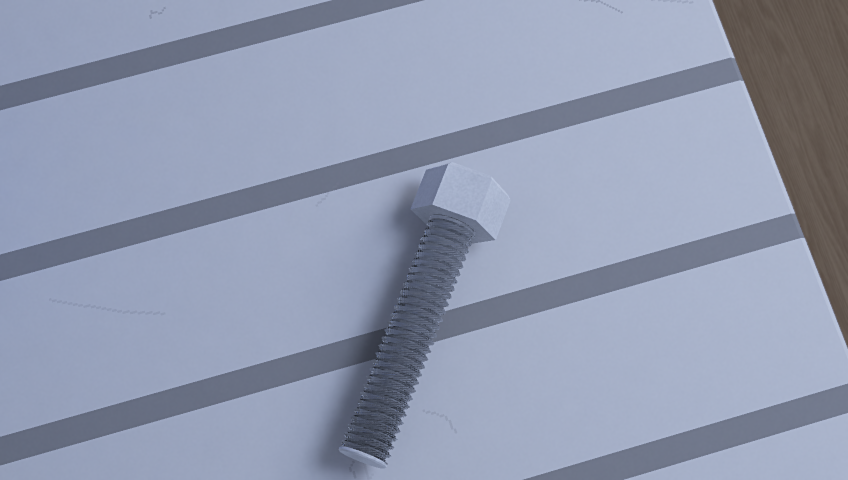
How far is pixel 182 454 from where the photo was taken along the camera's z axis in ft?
1.37

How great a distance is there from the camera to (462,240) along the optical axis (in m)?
0.42

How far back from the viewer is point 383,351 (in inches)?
16.20

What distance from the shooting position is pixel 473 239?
17.11 inches

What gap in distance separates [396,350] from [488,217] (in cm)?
5.1

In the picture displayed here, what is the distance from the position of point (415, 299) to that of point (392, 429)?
40 millimetres

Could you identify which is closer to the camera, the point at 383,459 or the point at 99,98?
the point at 383,459

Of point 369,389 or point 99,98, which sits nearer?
point 369,389

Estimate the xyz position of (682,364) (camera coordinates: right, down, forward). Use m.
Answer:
(0.082, 0.039, 0.429)

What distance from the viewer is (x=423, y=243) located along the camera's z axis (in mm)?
423

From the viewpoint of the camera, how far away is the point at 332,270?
17.17 inches

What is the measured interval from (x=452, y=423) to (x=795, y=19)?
1062 mm

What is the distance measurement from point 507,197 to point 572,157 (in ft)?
0.11

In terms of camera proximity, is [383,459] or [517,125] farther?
[517,125]

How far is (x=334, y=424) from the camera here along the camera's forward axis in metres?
0.42

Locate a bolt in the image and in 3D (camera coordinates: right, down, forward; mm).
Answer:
[450,229], at (8, -3, 421)

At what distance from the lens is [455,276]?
42.4 cm

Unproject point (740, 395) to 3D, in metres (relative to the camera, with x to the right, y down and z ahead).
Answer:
(0.100, 0.049, 0.426)
